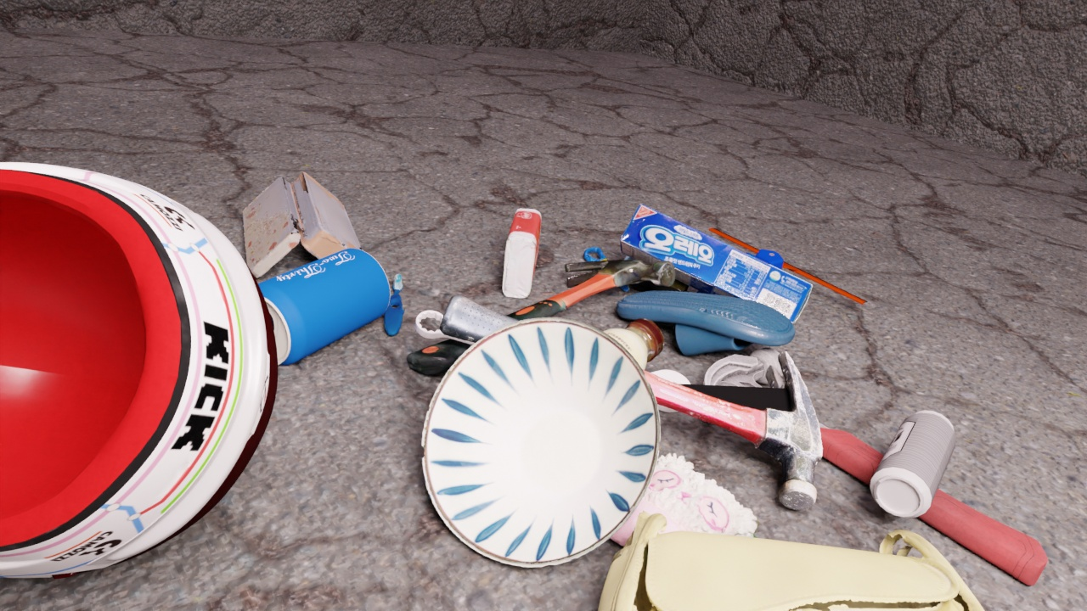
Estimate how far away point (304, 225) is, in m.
0.912
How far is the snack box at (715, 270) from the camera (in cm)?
93.6
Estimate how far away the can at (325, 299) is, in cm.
75.2
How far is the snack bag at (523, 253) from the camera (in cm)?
95.2
